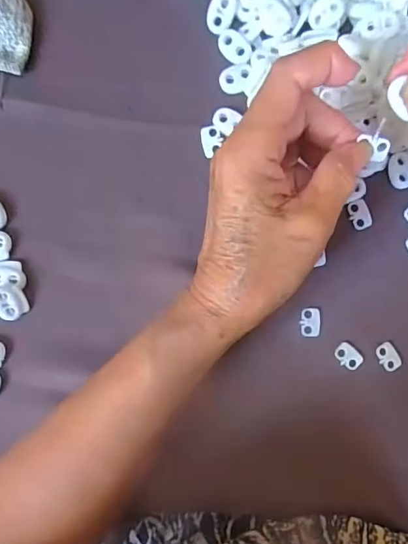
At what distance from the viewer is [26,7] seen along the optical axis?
328mm

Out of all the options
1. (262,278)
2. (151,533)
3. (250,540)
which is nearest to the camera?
(262,278)

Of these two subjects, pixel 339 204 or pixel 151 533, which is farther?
pixel 151 533

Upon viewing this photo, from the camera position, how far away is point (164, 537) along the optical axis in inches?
13.19

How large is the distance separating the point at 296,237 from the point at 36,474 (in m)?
0.187

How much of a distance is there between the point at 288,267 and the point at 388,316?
0.112 m

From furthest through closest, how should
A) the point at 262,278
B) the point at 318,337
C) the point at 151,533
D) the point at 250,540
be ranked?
the point at 151,533 → the point at 318,337 → the point at 250,540 → the point at 262,278

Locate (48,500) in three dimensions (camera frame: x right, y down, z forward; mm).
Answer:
(-83, 123, 244)

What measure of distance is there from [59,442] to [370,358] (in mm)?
196

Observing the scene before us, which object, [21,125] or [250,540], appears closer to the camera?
[250,540]

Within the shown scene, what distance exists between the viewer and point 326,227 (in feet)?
0.742

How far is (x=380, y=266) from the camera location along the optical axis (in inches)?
11.92

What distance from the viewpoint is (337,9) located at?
11.94 inches

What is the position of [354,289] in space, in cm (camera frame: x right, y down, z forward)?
(10.0, 1.3, 30.2)

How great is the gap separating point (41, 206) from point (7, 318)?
0.075m

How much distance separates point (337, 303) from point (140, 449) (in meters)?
0.154

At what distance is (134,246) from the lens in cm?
32.1

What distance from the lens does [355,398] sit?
0.963 ft

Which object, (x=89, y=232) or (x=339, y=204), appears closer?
(x=339, y=204)

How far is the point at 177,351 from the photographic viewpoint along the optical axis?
242mm

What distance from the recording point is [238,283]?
0.748 feet

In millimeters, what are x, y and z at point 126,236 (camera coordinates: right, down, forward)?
(-49, -20, 321)

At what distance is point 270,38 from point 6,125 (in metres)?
0.172
